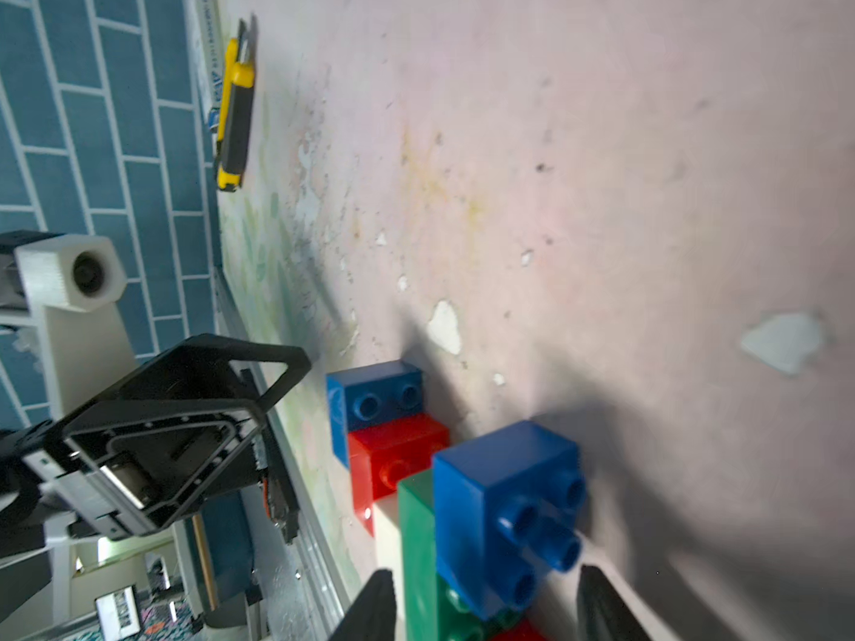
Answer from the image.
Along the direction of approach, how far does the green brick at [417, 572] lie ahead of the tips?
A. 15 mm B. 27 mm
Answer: A. 15 mm
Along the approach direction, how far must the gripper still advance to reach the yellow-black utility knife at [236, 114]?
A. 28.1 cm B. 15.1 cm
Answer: A. 28.1 cm
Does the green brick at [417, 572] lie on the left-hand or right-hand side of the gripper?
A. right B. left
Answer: B. left
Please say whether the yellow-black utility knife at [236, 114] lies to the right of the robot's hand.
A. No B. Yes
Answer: A. No
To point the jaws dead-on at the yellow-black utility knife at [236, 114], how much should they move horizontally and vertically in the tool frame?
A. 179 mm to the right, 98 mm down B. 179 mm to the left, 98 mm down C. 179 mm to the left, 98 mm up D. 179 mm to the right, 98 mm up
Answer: C. 179 mm to the left, 98 mm up
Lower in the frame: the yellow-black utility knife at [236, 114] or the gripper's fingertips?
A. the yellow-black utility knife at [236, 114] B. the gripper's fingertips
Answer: B. the gripper's fingertips
